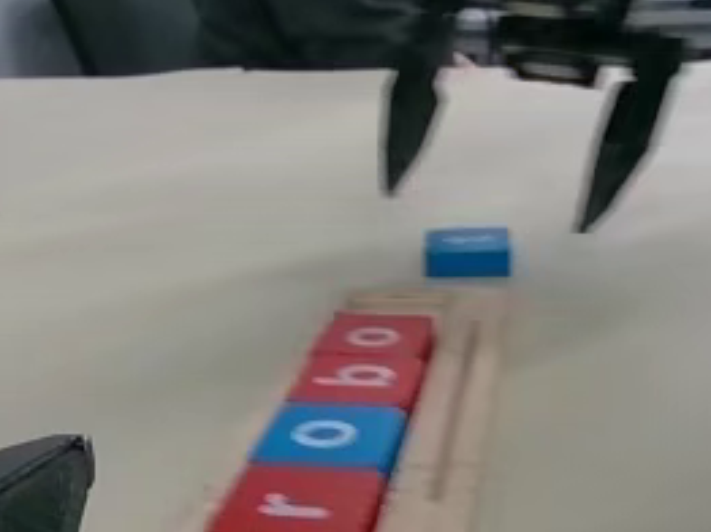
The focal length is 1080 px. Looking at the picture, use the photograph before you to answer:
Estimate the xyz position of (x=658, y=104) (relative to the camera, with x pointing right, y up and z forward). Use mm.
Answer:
(102, 53, 363)

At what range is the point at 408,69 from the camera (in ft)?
1.31

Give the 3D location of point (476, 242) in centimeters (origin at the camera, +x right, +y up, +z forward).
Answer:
(4.2, 0.7, 36.5)

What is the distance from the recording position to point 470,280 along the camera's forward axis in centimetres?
35.8

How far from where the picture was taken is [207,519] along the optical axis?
0.21 metres

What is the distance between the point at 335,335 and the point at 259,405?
0.114 feet

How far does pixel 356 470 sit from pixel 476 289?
0.408ft

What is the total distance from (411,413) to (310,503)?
51mm

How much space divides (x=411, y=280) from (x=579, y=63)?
95 mm

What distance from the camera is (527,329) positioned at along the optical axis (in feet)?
1.04

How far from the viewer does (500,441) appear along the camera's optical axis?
0.826 feet

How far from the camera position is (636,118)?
0.36 metres

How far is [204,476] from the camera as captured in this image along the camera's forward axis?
0.799 ft

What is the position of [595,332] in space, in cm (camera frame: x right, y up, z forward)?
(7.1, -2.0, 31.2)

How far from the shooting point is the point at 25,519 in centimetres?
8.3

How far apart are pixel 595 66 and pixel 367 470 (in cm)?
20.4

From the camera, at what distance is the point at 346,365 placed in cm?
27.5
